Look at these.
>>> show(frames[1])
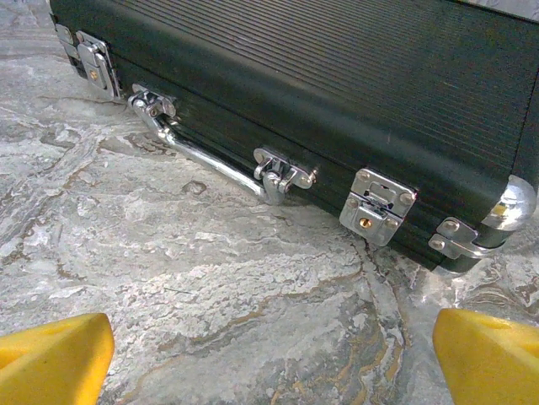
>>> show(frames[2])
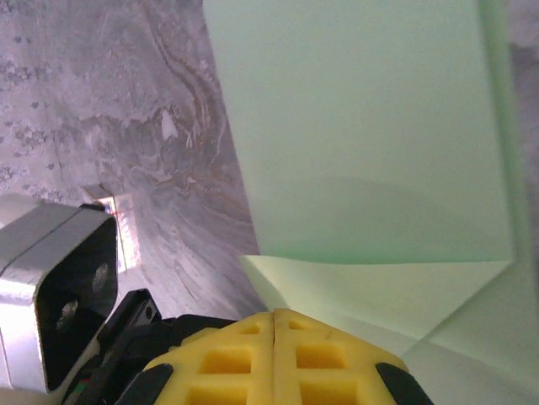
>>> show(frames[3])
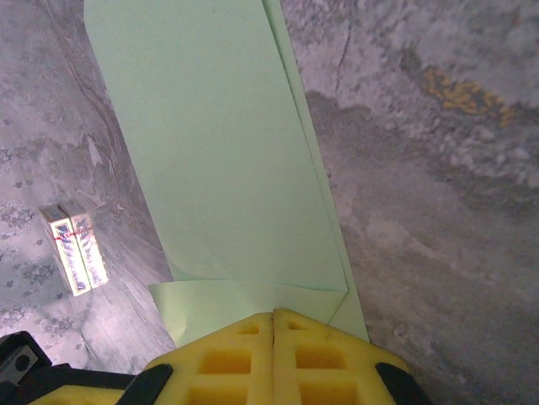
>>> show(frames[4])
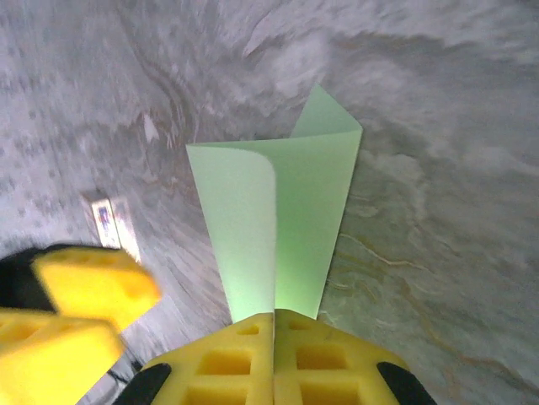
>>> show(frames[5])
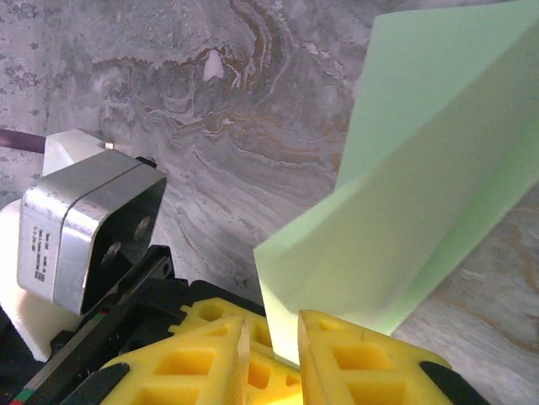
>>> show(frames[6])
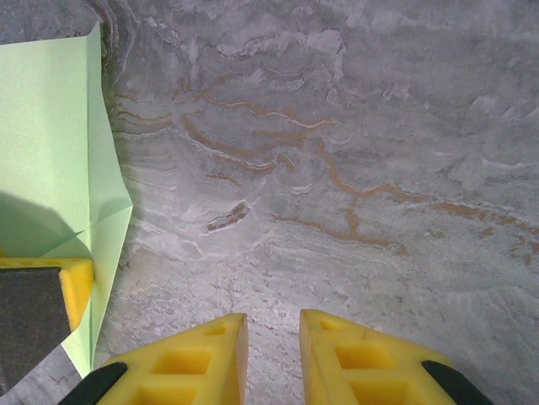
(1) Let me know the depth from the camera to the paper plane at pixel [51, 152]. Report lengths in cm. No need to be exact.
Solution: 20
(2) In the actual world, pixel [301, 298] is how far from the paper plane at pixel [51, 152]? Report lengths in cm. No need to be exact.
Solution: 18
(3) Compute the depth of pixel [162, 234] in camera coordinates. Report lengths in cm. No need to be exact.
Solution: 16
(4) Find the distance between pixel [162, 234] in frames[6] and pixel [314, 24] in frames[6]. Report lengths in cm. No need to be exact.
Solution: 11
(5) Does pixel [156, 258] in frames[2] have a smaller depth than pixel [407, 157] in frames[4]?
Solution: Nope.
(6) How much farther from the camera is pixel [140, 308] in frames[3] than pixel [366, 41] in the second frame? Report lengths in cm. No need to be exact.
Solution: 13
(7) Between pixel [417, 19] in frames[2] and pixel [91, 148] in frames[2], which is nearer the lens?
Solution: pixel [417, 19] in frames[2]
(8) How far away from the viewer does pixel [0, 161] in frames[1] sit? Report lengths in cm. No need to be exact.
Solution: 21
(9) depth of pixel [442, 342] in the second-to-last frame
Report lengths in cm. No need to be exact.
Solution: 11
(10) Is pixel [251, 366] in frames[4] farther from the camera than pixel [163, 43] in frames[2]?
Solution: Nope.
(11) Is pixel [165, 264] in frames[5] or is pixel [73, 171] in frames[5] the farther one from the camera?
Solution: pixel [165, 264] in frames[5]
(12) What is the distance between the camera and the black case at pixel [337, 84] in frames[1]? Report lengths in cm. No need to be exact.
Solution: 16
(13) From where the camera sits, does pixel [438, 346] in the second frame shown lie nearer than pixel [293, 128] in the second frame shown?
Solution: Yep.
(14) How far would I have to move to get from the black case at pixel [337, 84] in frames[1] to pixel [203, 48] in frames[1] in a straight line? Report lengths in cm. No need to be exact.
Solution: 7
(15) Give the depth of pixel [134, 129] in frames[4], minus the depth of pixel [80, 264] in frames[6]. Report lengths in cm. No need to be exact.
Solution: 5
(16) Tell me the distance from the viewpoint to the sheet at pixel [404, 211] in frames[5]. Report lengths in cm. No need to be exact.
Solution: 11
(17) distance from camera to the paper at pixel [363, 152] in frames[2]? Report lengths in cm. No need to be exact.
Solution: 10
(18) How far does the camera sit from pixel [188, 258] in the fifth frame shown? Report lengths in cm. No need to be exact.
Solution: 23
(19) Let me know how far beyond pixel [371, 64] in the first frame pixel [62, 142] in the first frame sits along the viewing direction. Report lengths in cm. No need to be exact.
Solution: 5
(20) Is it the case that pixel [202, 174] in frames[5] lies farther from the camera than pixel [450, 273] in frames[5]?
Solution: Yep.
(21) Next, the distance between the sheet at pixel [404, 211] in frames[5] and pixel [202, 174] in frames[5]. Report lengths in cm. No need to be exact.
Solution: 14
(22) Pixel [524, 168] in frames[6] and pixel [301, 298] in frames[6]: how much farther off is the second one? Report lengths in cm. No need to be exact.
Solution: 4
